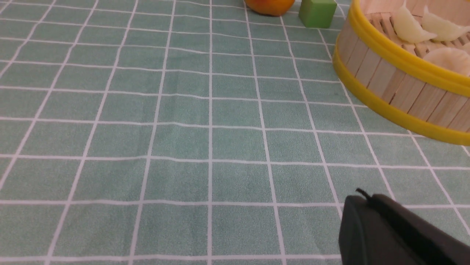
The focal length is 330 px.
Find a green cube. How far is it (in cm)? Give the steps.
Position in the image: (315, 14)
Endpoints: (299, 14), (333, 14)
Apparent size = 333 - 299 = 34 px
Physical size ~ 4.6 cm
Depth = focal length * physical size / apparent size = 330 * 4.6 / 34 = 44.6 cm
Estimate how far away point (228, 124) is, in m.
0.296
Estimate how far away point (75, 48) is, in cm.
35.1
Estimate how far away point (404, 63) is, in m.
0.293
